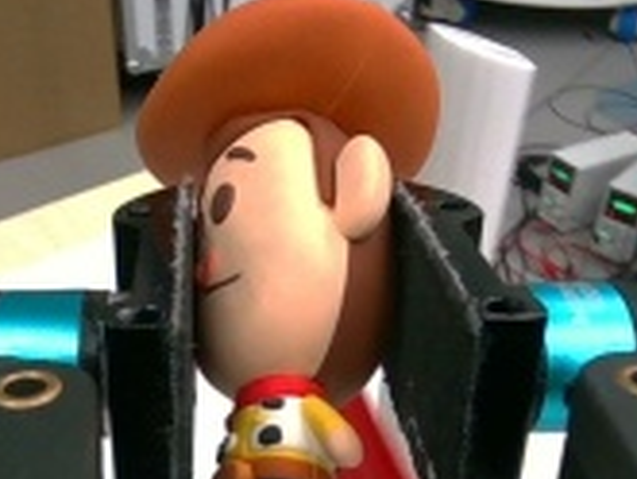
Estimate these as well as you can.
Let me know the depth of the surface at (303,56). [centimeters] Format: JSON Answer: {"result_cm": 12.3}
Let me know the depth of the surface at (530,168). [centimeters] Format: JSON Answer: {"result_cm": 193.6}
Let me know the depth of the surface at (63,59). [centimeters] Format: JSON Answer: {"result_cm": 200.2}
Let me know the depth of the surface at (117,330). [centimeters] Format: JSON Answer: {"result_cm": 8.2}
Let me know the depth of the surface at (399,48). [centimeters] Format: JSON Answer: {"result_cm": 12.4}
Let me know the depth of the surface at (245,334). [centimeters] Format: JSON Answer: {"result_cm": 10.2}
